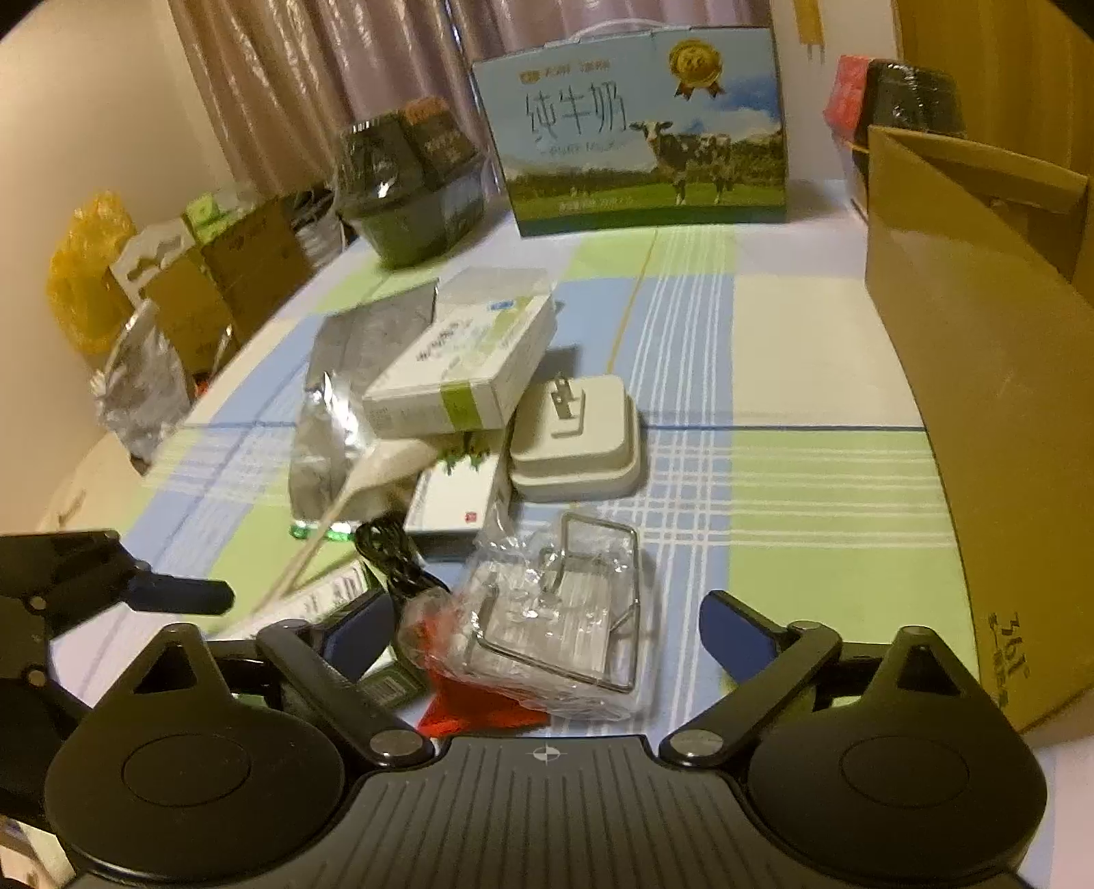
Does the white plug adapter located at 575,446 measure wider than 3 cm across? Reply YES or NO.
YES
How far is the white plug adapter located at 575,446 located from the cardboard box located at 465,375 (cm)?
5.9 cm
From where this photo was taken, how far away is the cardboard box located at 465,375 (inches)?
8.8 in
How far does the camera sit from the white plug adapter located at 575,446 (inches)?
9.1 in
